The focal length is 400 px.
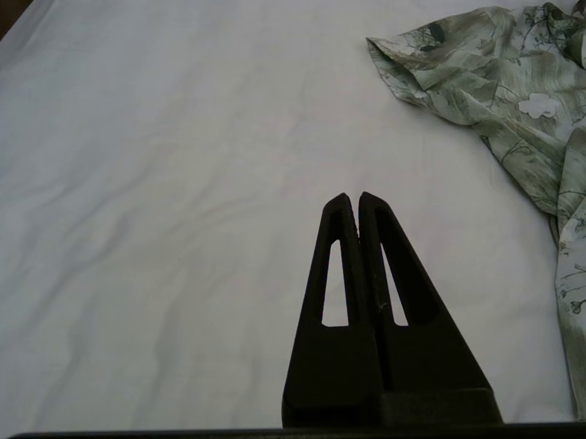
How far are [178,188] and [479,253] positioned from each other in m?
0.267

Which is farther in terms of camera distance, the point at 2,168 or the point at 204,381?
the point at 2,168

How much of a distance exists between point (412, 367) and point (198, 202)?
30.5 cm

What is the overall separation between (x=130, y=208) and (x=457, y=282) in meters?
0.281

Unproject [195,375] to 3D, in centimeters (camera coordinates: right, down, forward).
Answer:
(-6.8, 11.1, 28.4)

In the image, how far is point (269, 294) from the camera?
31.1 centimetres

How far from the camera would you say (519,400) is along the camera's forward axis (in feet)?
0.858

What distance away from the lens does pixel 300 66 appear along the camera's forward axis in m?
0.440

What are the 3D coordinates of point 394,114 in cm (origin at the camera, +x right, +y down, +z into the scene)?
(10.6, -10.8, 40.7)

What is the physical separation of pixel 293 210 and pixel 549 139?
253mm

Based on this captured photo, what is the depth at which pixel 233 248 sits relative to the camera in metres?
0.331

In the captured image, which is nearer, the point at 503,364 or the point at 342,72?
the point at 503,364

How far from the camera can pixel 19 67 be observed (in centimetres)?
43.6

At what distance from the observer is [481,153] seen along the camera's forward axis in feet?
1.253

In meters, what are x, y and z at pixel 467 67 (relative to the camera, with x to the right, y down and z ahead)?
(0.196, -0.170, 0.434)

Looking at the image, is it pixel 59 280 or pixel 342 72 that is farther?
pixel 342 72

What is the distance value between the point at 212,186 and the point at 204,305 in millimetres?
110

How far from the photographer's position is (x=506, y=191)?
0.356 meters

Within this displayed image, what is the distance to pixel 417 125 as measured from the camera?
400 mm

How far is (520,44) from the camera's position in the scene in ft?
1.541

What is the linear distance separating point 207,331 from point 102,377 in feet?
0.252
